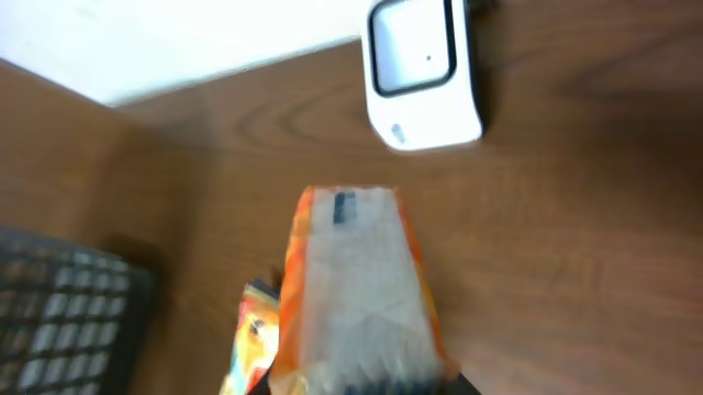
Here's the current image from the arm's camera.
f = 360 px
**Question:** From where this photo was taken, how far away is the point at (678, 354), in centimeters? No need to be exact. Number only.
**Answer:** 21

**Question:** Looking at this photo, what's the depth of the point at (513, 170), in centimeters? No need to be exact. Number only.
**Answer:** 29

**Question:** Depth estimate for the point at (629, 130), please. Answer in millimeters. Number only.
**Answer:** 253

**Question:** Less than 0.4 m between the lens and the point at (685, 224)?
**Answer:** yes

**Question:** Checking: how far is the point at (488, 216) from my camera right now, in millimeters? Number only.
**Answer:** 288

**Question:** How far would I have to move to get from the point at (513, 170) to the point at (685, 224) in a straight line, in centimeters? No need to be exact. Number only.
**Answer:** 11

